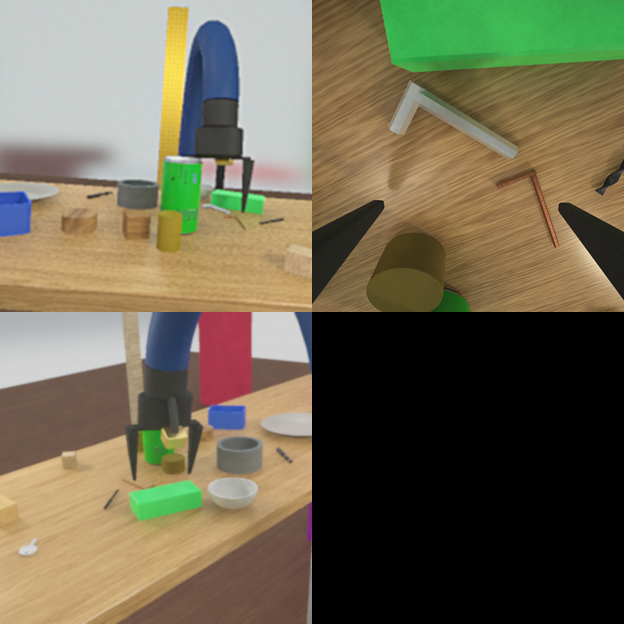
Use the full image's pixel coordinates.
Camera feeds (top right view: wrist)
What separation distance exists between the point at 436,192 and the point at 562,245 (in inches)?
4.25

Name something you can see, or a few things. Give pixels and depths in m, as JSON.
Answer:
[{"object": "hex key", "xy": [539, 197], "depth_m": 0.116}, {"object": "cylinder", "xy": [409, 274], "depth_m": 0.103}]

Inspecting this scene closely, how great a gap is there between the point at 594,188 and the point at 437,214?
110 mm

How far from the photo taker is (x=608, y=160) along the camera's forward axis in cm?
11.3

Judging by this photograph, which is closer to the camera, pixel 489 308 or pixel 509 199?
pixel 509 199

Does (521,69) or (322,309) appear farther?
(322,309)

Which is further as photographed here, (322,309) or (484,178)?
(322,309)

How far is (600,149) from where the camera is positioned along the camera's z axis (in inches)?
4.32

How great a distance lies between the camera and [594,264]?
0.480 feet

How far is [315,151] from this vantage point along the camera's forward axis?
0.336 ft

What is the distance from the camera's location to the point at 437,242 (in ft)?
0.420

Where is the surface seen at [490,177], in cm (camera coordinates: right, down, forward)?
(1.5, 1.4, 11.3)

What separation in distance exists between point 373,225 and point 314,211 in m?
0.039

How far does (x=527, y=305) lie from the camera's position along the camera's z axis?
0.162 metres

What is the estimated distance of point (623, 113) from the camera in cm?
10.2

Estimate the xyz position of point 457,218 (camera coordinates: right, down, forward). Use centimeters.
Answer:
(-0.8, 4.5, 12.4)

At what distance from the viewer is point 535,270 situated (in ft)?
0.479

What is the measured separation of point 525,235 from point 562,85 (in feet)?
0.347
